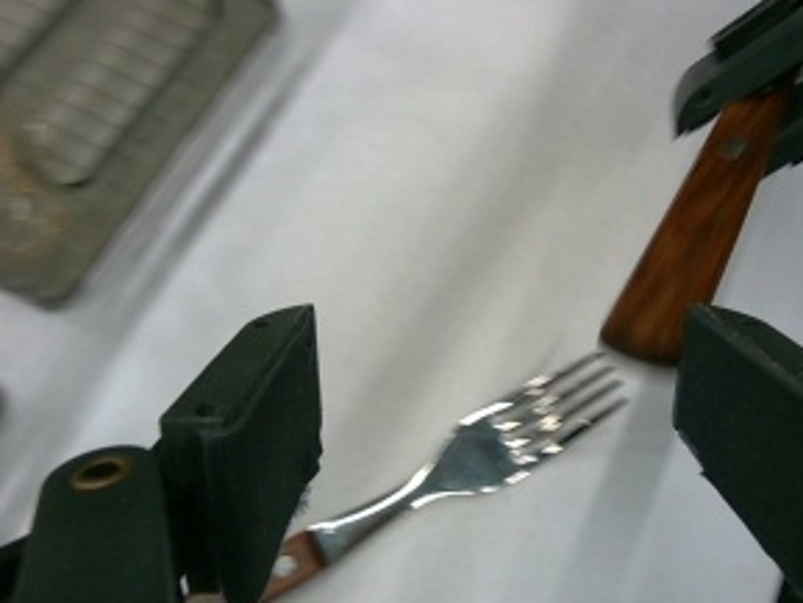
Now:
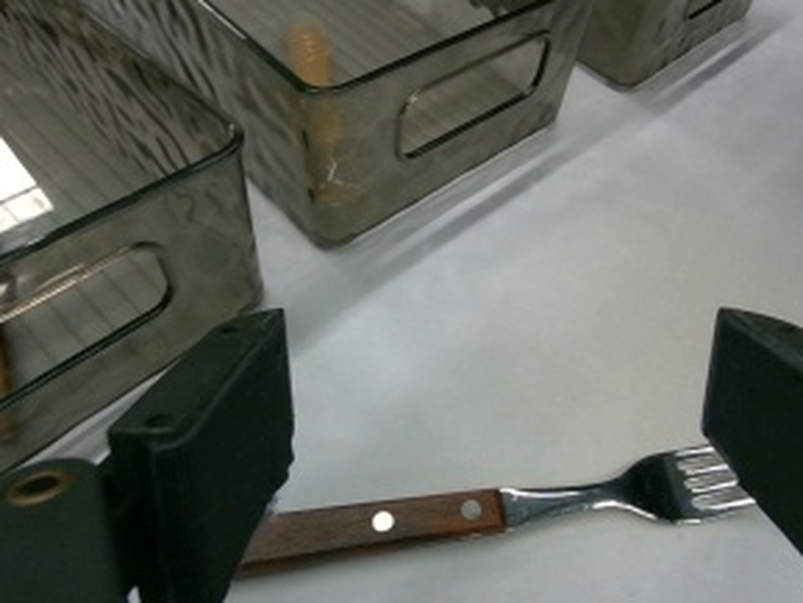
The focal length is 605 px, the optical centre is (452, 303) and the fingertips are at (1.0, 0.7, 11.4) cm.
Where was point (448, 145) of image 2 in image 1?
[142, 130]
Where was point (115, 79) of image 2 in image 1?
out of view
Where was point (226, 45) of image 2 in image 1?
out of view
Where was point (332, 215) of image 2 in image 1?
[40, 269]
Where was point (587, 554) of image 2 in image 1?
[419, 551]
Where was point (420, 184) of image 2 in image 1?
[130, 190]
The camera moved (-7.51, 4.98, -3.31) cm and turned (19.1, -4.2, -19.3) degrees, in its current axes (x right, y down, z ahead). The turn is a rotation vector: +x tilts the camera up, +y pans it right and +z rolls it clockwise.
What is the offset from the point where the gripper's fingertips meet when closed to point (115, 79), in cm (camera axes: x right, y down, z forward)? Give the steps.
In image 1: out of view, so can't triangulate
Depth by eye ≈ 20.8 cm
Right of the camera ≈ -11.7 cm
Down from the camera ≈ -7.8 cm
Offset = (right, down, depth) - fingertips = (-11.7, -7.8, 20.8) - (1.0, 0.7, 11.4) = (-12.7, -8.5, 9.4) cm
Between the fingers? no
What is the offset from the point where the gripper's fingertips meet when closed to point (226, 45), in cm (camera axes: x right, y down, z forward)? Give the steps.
In image 1: out of view, so can't triangulate
Depth by eye ≈ 20.7 cm
Right of the camera = (x - centre x) × depth / focal length = (226 - 452) × 20.7 / 605 = -7.7 cm
Down from the camera = (y - centre y) × depth / focal length = (45 - 303) × 20.7 / 605 = -8.8 cm
Offset = (right, down, depth) - fingertips = (-7.7, -8.8, 20.7) - (1.0, 0.7, 11.4) = (-8.7, -9.5, 9.3) cm
Between the fingers? no
